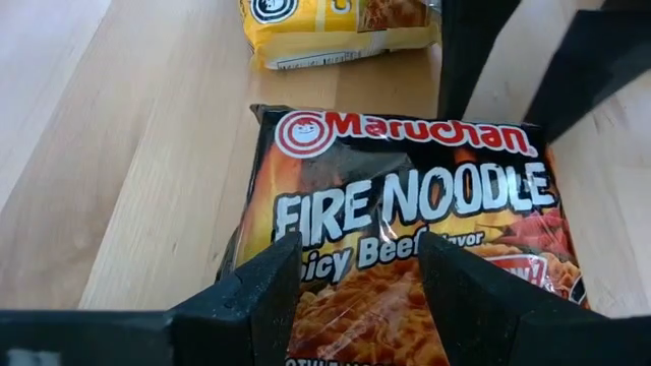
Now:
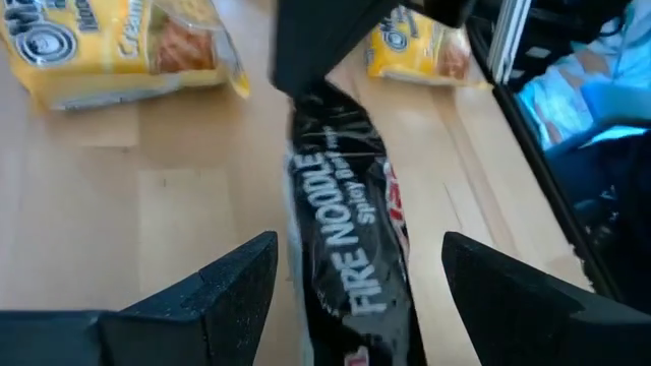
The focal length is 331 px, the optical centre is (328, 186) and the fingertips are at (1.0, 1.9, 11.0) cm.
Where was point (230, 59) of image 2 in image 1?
[440, 14]
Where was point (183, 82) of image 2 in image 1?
[388, 43]
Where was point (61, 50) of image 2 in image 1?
[284, 7]
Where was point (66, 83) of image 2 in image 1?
[283, 41]
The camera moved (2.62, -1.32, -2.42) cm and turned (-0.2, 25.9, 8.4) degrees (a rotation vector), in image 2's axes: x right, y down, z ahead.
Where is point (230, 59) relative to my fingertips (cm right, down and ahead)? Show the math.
Match in image 1: (440, 14)
Lens distortion: small
Corrected for the turn = (440, 14) rotated by (0.2, -25.9, -8.4) degrees = (261, 14)
Parallax in y = 14 - 59 = -45 px
Pixels from centre = 14 - 186 = -172 px
Depth = (focal length * move down - pixels from centre * move ahead) / parallax = (331 * (-1.32) - (-172) * (-2.42)) / (-45) = (-436.92 - 416.24) / (-45) = -853.16 / (-45) = 19.0 cm
Right of the camera = (x - centre x) * depth / focal length = (230 - 328) * 19.0 / 331 = -5.6 cm
Down from the camera = (y - centre y) * depth / focal length = (59 - 186) * 19.0 / 331 = -7.3 cm
From the fingertips = (right, down, depth) - fingertips = (-5.6, -7.3, 19.0) - (1.0, 1.9, 11.0) = (-6.6, -9.2, 8.0) cm
Would closing now pinch that exact spot? no
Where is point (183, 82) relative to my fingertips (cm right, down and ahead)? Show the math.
Match in image 1: (388, 43)
Lens distortion: small
Corrected for the turn = (388, 43) rotated by (0.2, -25.9, -8.4) degrees = (213, 40)
Parallax in y = 40 - 82 = -42 px
Pixels from centre = 40 - 186 = -146 px
Depth = (focal length * move down - pixels from centre * move ahead) / parallax = (331 * (-1.32) - (-146) * (-2.42)) / (-42) = (-436.92 - 353.32) / (-42) = -790.24 / (-42) = 18.8 cm
Right of the camera = (x - centre x) * depth / focal length = (183 - 328) * 18.8 / 331 = -8.2 cm
Down from the camera = (y - centre y) * depth / focal length = (82 - 186) * 18.8 / 331 = -5.9 cm
From the fingertips = (right, down, depth) - fingertips = (-8.2, -5.9, 18.8) - (1.0, 1.9, 11.0) = (-9.2, -7.8, 7.8) cm
Would closing now pinch that exact spot? no
